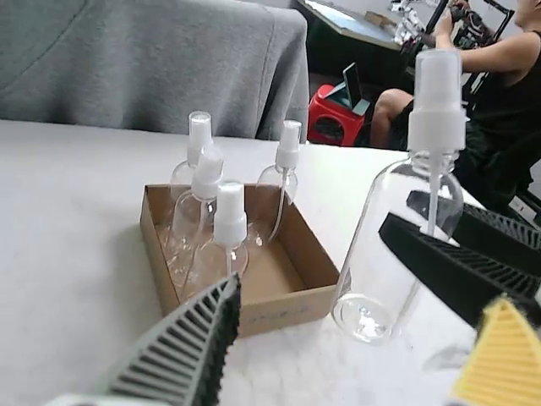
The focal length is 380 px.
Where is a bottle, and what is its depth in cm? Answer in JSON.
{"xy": [376, 289], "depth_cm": 17.3}
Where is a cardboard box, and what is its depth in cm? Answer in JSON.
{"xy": [290, 281], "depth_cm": 40.8}
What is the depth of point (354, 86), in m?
1.863
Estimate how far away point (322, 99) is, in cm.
175.9
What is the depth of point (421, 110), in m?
0.167
